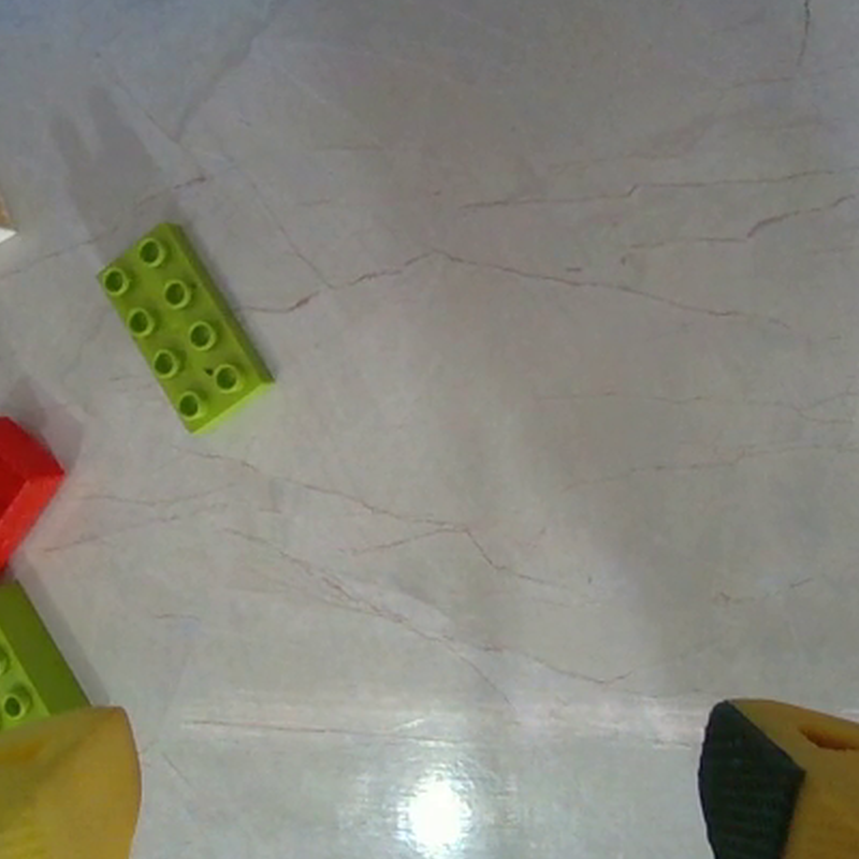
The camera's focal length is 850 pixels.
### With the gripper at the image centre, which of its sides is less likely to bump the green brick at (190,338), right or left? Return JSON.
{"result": "right"}

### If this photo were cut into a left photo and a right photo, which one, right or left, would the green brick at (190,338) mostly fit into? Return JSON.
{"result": "left"}

